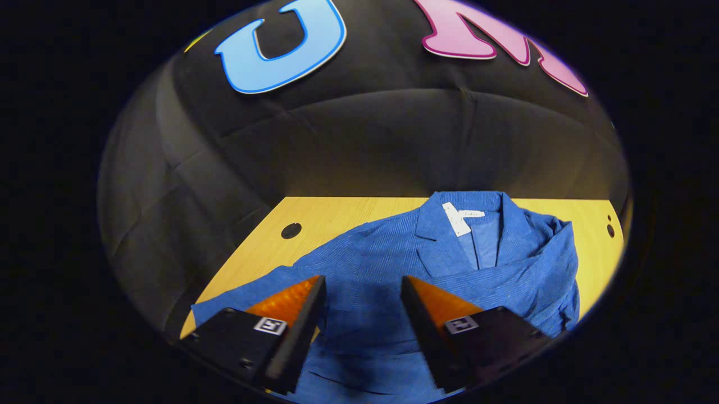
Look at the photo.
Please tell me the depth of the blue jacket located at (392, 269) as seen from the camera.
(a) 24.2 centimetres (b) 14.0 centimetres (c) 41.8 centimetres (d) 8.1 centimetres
(a) 24.2 centimetres
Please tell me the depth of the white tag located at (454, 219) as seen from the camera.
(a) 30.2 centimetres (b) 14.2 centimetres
(a) 30.2 centimetres
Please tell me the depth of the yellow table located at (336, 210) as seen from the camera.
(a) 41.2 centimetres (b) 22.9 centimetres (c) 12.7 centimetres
(a) 41.2 centimetres
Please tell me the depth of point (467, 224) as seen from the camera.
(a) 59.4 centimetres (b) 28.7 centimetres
(b) 28.7 centimetres
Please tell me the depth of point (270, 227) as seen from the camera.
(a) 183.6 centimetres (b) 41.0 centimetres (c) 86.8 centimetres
(b) 41.0 centimetres
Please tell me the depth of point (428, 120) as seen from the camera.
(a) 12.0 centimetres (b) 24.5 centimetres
(b) 24.5 centimetres
